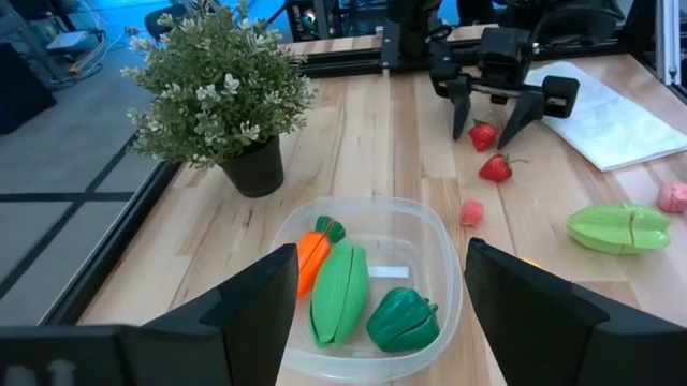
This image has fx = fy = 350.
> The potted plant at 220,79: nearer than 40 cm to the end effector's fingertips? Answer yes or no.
yes
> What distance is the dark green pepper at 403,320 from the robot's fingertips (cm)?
The dark green pepper at 403,320 is 18.0 cm away.
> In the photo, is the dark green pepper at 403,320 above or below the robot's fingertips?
In the photo, the dark green pepper at 403,320 is below the robot's fingertips.
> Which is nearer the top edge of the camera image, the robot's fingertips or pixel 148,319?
The robot's fingertips are closer to the top edge than pixel 148,319.
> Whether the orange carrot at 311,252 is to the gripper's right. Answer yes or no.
no
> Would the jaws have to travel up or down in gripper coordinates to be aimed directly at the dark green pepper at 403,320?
The gripper should go down.
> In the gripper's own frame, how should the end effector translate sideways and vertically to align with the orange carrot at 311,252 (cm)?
Move 4.4 cm to the left and 10.7 cm down.
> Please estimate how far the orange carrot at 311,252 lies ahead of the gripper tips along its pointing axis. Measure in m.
The orange carrot at 311,252 is 0.195 m ahead.
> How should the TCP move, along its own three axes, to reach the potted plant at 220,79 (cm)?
The fingertips will meet the potted plant at 220,79 after a gripper-frame move of 13.1 cm to the left, 4.7 cm up and 25.1 cm forward.
